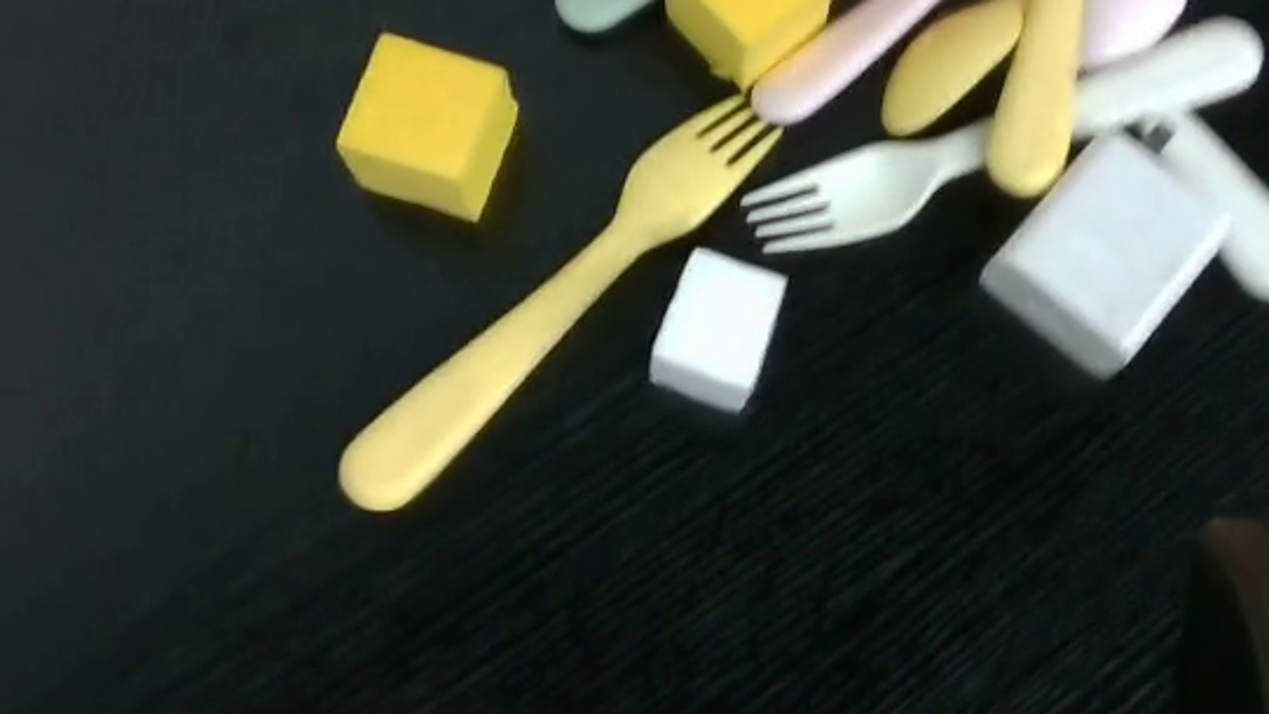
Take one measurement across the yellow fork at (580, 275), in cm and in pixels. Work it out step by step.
Physical size ≈ 15.9 cm
Endpoints: (348, 498), (751, 113)
Size in pixels = √((751 − 348)² + (498 − 113)²) = 557 px
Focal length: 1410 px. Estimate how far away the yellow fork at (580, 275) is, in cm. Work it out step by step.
Distance from the camera = focal length × physical size / size in pixels = 1410 × 15.9 / 557 = 40.2 cm
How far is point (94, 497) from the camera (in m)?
0.387
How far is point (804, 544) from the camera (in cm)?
38.7
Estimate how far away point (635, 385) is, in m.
0.398
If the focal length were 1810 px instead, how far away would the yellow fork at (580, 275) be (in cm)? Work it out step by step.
Distance from the camera = focal length × physical size / size in pixels = 1810 × 15.9 / 557 = 51.7 cm
